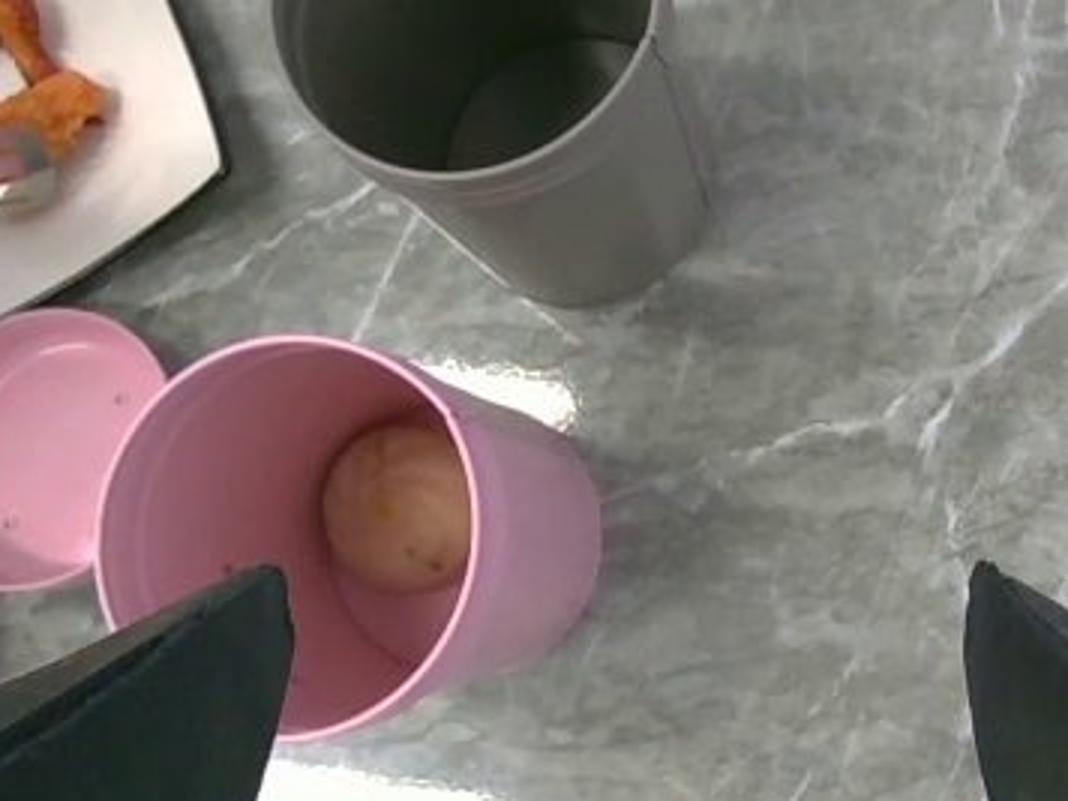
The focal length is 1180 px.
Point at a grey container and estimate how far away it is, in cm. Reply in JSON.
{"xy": [475, 37], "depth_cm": 42.0}
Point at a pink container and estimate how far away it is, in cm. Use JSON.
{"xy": [490, 547], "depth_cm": 29.8}
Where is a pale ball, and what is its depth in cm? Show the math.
Position in the image: (394, 505)
Opposite edges: (388, 425), (405, 595)
Size in pixels = √((405 − 388)² + (595 − 425)²) = 171 px
Physical size ≈ 6.5 cm
Distance from the camera = focal length × physical size ÷ size in pixels = 1180 × 6.5 ÷ 171 = 44.9 cm
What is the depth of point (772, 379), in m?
0.441
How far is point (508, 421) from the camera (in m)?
0.360
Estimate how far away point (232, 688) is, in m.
0.130
